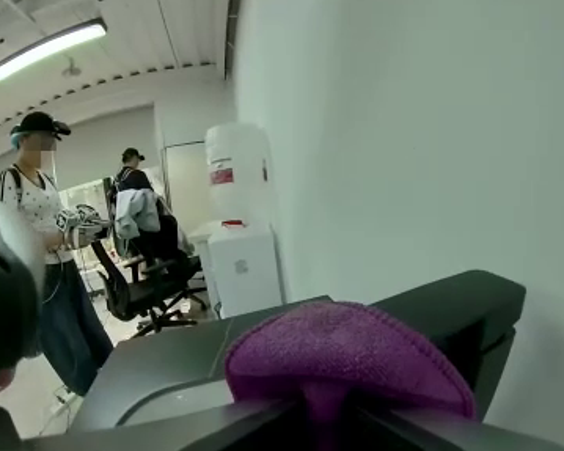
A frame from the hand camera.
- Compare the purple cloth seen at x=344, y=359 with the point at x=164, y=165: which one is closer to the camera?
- Pretty sure it's the purple cloth seen at x=344, y=359.
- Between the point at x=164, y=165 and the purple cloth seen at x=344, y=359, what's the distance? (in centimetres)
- They're about 335.7cm apart.
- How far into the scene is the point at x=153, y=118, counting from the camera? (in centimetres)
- Roughly 316.7cm from the viewpoint.
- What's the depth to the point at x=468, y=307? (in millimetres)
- It's about 99mm away.
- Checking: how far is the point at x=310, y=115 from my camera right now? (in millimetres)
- Roughly 501mm.
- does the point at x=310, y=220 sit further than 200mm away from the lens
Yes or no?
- Yes
